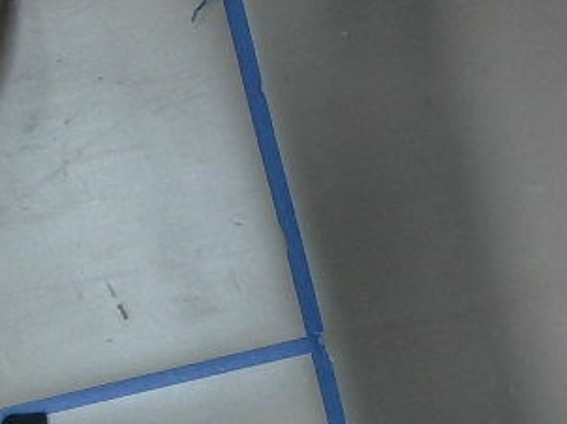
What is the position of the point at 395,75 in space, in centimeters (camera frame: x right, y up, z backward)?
(5.7, 6.9, -44.6)

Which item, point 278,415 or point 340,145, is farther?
point 278,415

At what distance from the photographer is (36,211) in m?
0.459

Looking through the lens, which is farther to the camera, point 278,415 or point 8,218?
point 278,415

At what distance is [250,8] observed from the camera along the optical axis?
0.434 m

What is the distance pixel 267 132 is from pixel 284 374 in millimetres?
135

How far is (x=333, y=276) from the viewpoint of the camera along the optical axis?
1.559ft

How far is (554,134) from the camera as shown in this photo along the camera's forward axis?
1.505 ft

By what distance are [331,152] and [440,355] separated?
12.9 cm

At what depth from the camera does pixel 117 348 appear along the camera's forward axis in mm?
483

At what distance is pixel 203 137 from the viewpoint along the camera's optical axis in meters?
0.452

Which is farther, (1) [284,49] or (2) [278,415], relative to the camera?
(2) [278,415]

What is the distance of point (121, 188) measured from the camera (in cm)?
45.8

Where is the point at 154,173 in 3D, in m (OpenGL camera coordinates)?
(-0.067, 0.020, -0.456)

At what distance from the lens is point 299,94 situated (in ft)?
1.467

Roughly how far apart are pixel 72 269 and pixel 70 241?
0.016 m

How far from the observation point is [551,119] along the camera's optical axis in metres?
0.456

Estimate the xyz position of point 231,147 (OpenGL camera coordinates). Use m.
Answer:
(-0.027, 0.034, -0.454)

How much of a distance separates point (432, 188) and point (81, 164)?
18.4 cm

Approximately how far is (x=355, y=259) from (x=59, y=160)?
0.542 feet

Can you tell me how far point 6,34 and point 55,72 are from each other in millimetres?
30
